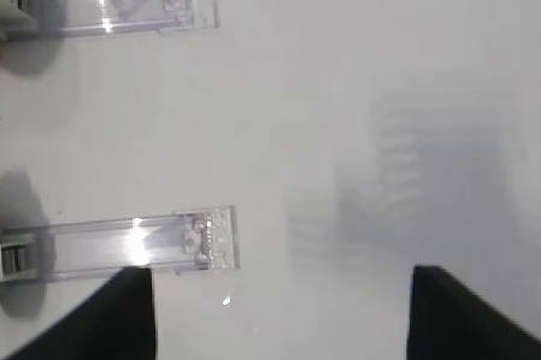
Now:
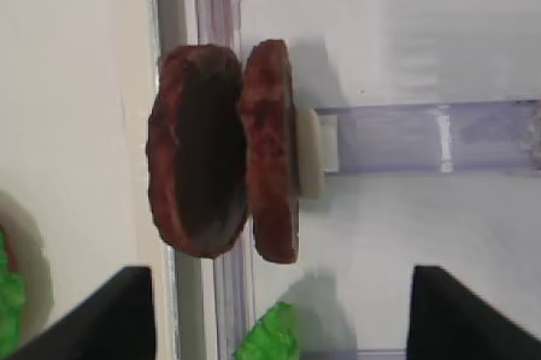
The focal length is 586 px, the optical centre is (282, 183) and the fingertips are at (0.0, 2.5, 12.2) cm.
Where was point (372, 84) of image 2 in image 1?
[68, 206]
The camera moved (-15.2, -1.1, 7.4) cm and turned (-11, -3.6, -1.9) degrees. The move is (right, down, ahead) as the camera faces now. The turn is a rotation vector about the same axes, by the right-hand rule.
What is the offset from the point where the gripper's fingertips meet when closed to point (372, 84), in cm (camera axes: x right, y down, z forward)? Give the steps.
In image 1: (68, 206)
Lens distortion: small
With the camera's turn undone = (68, 206) rotated by (11, 3.6, 1.9) degrees = (108, 87)
Shift in x = 108 - 372 = -264 px
Pixels from centre = 108 - 282 = -174 px
Depth = (focal length * move right - pixels from centre * move ahead) / shift = (586 * (-15.2) - (-174) * 7.4) / (-264) = (-8907.2 - (-1287.6)) / (-264) = -7619.6 / (-264) = 28.9 cm
Right of the camera = (x - centre x) * depth / focal length = (372 - 282) * 28.9 / 586 = 4.4 cm
Down from the camera = (y - centre y) * depth / focal length = (84 - 183) * 28.9 / 586 = -4.9 cm
From the fingertips = (right, down, depth) - fingertips = (4.4, -4.9, 28.9) - (0.0, 2.5, 12.2) = (4.4, -7.4, 16.7) cm
Between the fingers? no
